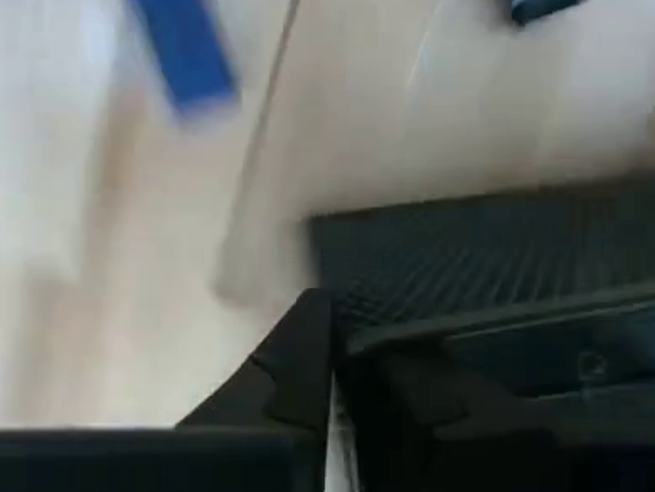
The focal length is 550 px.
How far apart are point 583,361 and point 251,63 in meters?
0.129

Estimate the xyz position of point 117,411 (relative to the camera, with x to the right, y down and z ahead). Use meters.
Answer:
(-0.072, 0.057, 0.185)

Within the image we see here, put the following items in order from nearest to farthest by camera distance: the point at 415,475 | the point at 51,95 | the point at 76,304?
1. the point at 415,475
2. the point at 51,95
3. the point at 76,304

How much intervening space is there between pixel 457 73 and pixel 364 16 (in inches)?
1.30

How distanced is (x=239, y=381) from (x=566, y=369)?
0.125 m

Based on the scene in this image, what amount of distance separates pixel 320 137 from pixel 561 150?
79mm

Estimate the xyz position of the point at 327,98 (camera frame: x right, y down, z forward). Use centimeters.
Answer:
(0.0, -4.4, 16.2)

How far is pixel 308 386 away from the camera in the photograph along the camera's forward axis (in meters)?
0.069

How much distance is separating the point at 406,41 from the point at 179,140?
7.3 cm

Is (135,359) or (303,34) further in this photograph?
(135,359)

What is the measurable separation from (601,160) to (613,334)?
0.057 metres

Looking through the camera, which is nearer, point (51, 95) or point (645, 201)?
point (51, 95)

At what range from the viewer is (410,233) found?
0.158 metres

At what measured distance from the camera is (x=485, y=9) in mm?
161

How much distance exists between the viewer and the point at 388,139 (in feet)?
0.555

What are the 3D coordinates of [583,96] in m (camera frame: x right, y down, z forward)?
(0.080, -0.047, 0.175)

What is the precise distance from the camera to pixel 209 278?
174 millimetres

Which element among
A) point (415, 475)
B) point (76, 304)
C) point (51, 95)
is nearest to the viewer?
point (415, 475)

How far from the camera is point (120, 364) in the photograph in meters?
0.179

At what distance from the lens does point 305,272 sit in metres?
0.179

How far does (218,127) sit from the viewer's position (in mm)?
159

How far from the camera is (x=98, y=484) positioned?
36mm

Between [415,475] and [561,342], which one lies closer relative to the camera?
[415,475]
